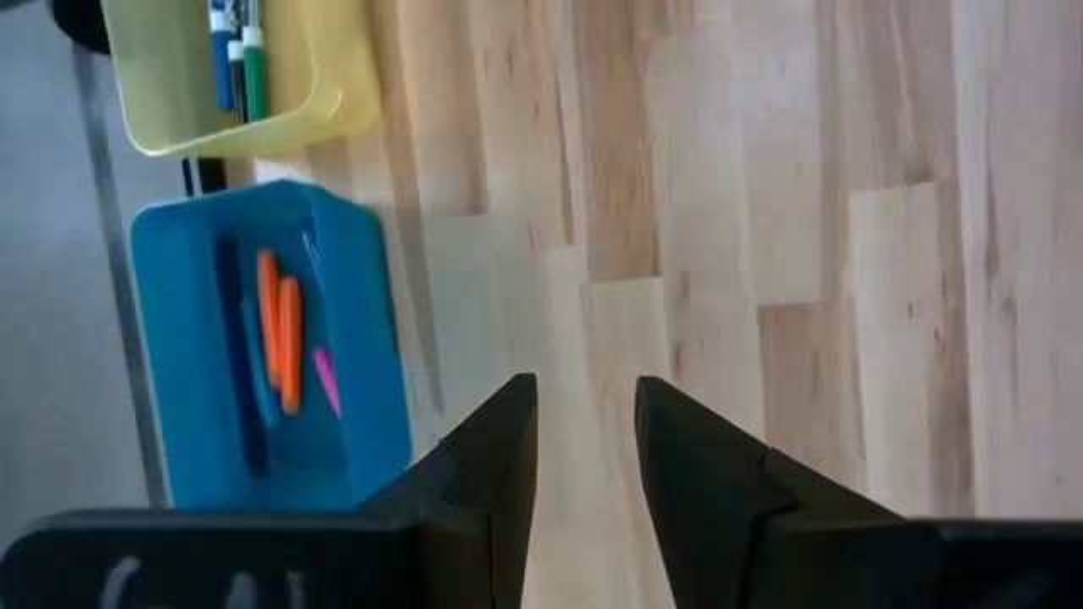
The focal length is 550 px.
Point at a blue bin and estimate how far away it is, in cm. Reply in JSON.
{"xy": [249, 462], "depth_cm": 35.5}
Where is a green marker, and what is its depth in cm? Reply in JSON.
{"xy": [249, 32], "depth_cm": 32.7}
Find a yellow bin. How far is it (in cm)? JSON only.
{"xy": [322, 70], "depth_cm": 27.1}
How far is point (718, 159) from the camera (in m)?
0.268
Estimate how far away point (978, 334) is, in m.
0.243
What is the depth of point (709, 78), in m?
0.266
